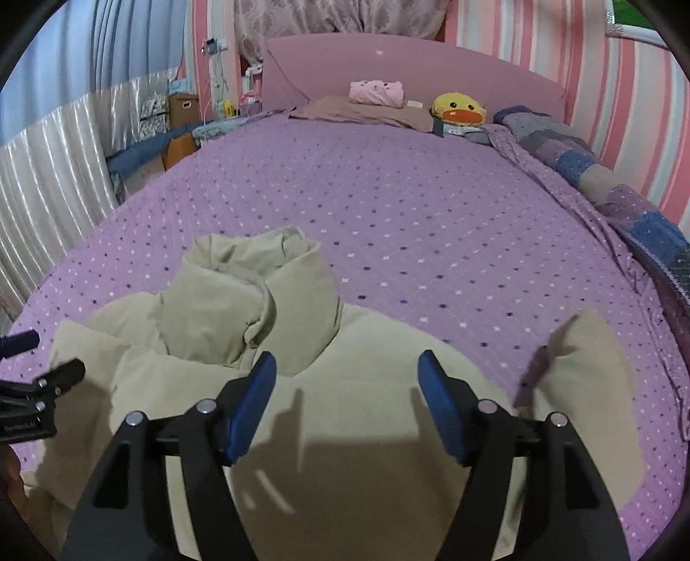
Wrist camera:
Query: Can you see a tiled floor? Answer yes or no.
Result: No
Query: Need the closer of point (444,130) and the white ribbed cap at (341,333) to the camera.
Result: Not found
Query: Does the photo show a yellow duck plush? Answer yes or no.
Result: Yes
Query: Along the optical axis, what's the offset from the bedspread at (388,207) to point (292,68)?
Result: About 72.7 centimetres
